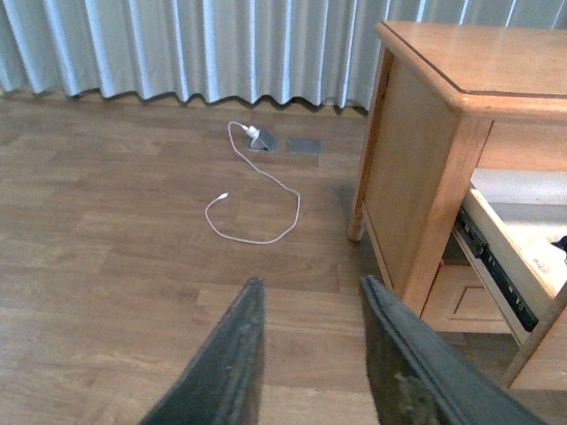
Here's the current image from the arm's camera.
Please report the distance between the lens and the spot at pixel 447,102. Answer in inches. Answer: 18.1
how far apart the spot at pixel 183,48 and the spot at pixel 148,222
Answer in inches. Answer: 35.0
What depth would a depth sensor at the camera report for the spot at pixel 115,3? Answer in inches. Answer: 60.6
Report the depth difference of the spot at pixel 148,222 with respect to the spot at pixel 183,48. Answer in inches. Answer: -22.0
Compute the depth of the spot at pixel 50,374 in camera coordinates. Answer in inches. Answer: 27.7
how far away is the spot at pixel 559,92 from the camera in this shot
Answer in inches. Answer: 18.0
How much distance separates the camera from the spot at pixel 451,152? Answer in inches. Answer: 19.3
